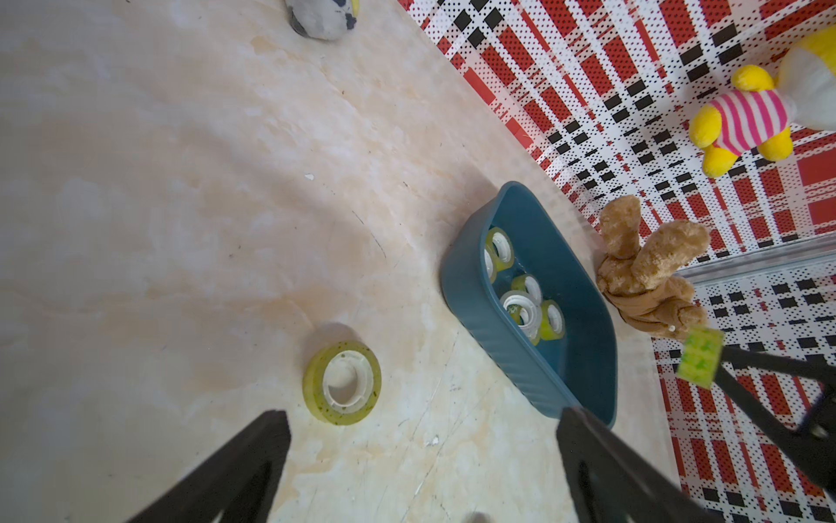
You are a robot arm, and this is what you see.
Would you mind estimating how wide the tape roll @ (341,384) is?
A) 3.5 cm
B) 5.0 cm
B)
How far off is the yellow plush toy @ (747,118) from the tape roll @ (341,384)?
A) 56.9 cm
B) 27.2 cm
A)
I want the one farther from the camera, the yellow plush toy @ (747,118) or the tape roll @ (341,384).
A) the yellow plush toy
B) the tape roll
A)
